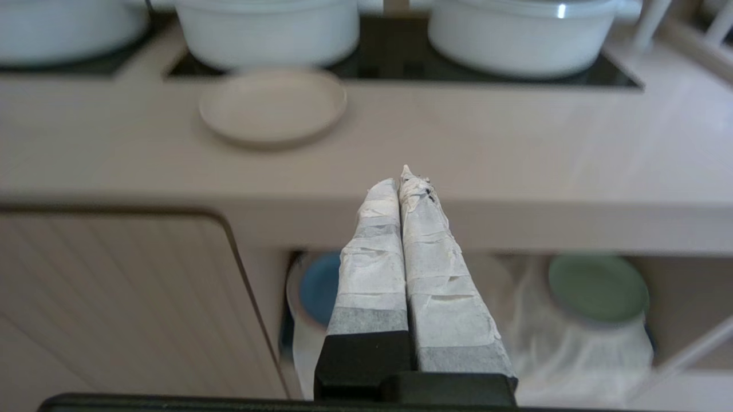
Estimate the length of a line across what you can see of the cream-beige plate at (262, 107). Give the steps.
Real size ≈ 19.9 cm
Opposite edges: (200, 110), (346, 104)
Size in the image = √((346 - 200)² + (110 - 104)²) = 146 px
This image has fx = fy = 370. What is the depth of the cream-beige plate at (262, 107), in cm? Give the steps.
Depth = focal length × real size / size in the image = 370 × 19.9 / 146 = 50.4 cm
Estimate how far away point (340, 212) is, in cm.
41.9
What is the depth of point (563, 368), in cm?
75.7
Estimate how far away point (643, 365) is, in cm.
76.0
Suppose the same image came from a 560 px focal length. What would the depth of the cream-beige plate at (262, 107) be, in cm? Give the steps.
Depth = focal length × real size / size in the image = 560 × 19.9 / 146 = 76.3 cm
